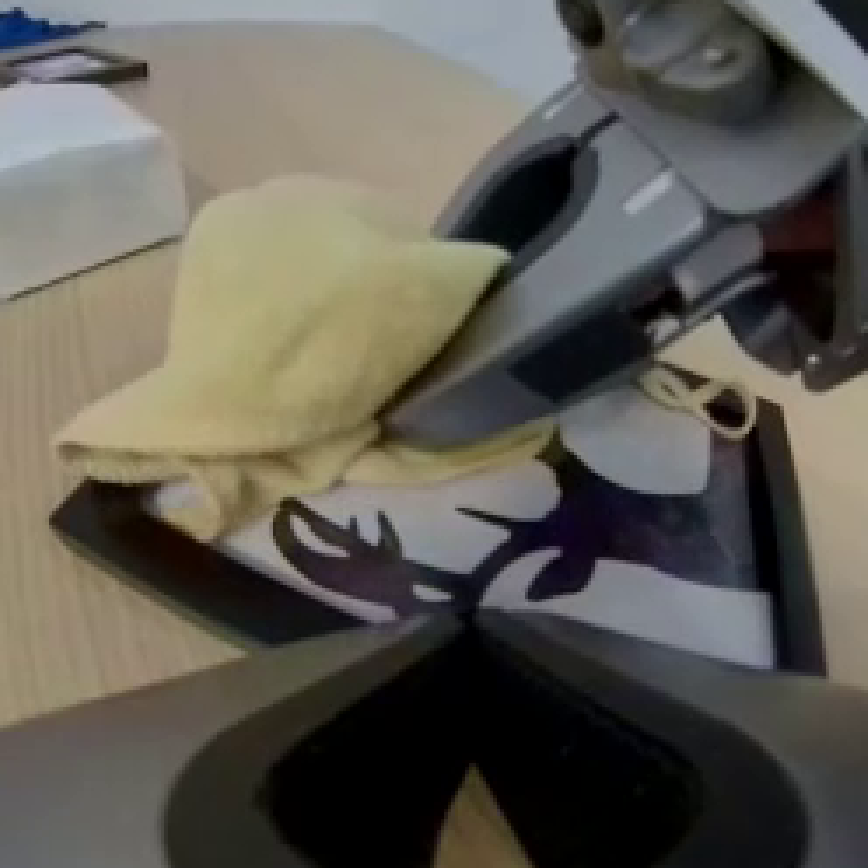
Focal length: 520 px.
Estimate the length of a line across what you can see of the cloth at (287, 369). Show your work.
Actual size ≈ 8.1 cm
Endpoints: (242, 189), (317, 487)
Size in the image = √((317 − 242)² + (487 − 189)²) = 307 px
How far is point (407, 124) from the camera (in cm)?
41.7
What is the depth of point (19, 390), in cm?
15.2
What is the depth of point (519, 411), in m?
0.13
